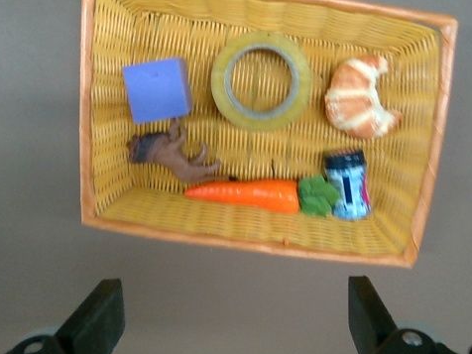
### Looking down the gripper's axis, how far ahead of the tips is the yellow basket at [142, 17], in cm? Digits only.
30.5

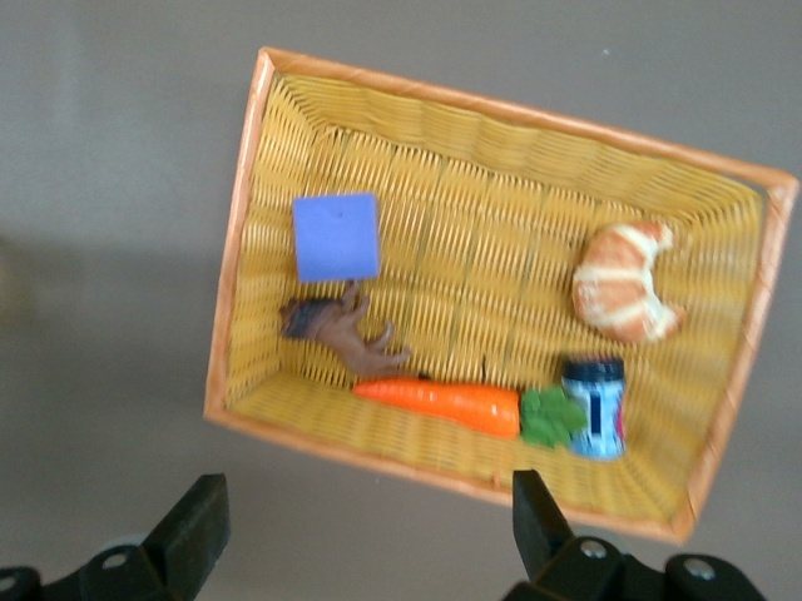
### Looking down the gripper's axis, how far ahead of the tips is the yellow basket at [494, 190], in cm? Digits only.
25.5

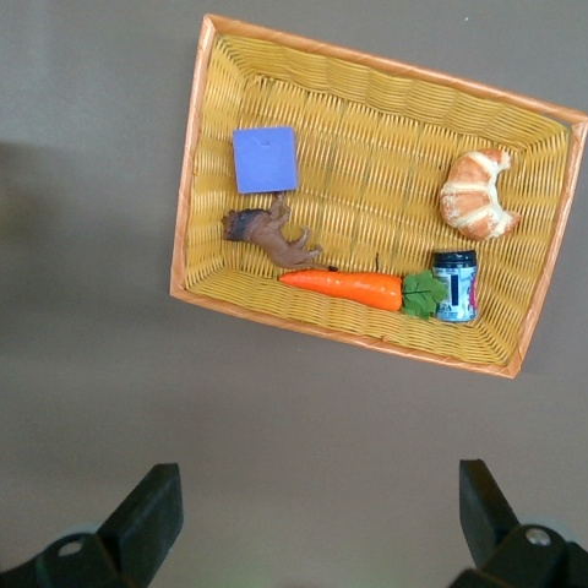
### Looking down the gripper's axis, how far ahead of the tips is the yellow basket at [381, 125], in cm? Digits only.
38.7

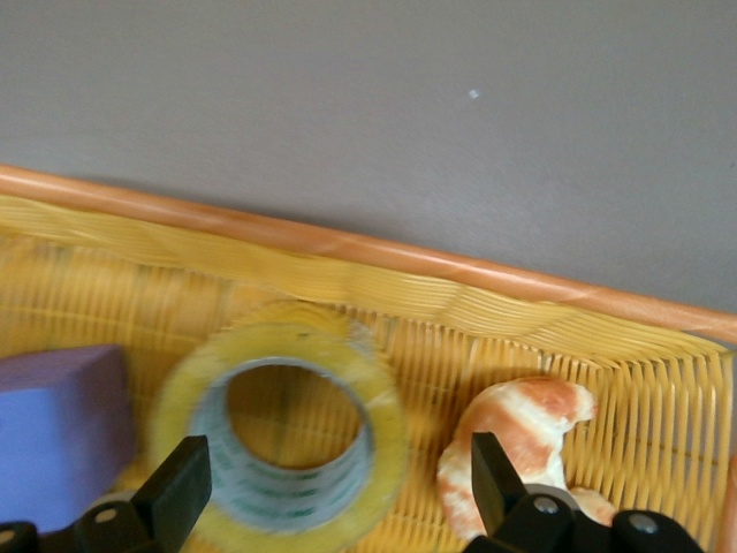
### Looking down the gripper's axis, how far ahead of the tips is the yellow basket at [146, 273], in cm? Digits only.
6.9

